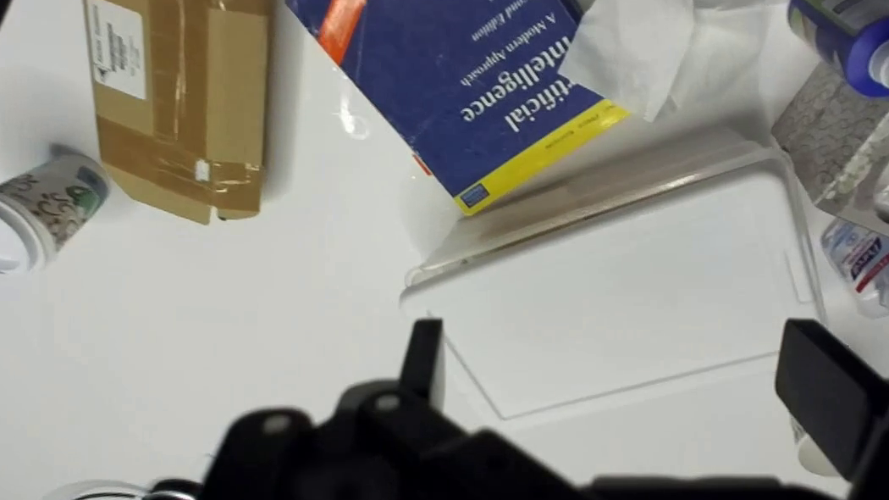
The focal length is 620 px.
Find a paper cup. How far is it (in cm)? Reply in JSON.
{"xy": [15, 220], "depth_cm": 54.6}
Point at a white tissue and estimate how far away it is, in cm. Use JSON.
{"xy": [666, 47], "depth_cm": 48.2}
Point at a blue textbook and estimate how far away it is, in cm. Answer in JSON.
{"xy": [444, 34], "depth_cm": 49.6}
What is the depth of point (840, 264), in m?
0.564
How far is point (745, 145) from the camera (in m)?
0.495
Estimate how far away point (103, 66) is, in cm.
53.5
